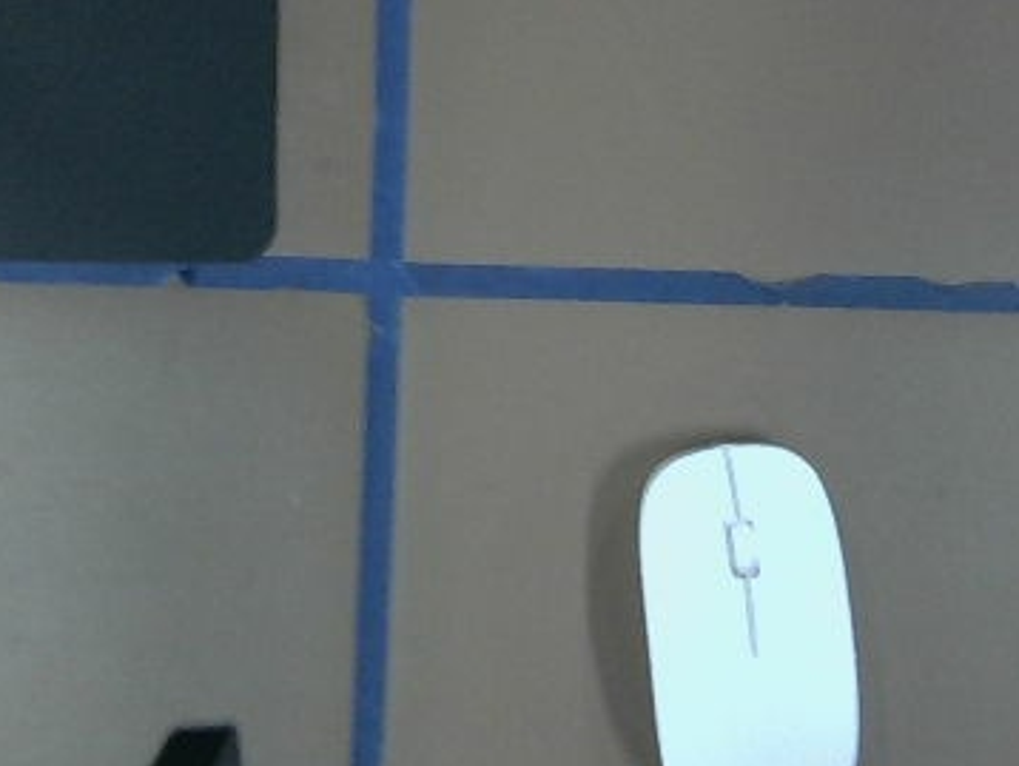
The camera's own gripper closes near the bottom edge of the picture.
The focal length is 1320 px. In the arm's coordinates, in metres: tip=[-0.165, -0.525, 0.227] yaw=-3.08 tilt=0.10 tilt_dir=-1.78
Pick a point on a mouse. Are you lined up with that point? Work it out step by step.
Mouse: pixel (744, 576)
Going straight down, the gripper lands at: (562, 457)
Gap right in the image ≈ 0.049 m
Gap up in the image ≈ -0.031 m
Image right, in the arm's axes = (cos(yaw), sin(yaw)) = (cos(-3.08), sin(-3.08)) = (-0.998, -0.062)
Image up, in the arm's axes = (-sin(yaw), cos(yaw)) = (0.062, -0.998)
Move = gap right × image right + gap up × image up = 0.049 × (-0.998, -0.062) + (-0.031) × (0.062, -0.998) = (-0.051, 0.028) m
Target = tip + move = (-0.165, -0.525) + (-0.051, 0.028) = (-0.216, -0.497) m
Length of the move = √((-0.051)² + 0.028²) = 0.058 m
Lined up (within 0.02 m)? 0.058 ≥ 0.02, so no
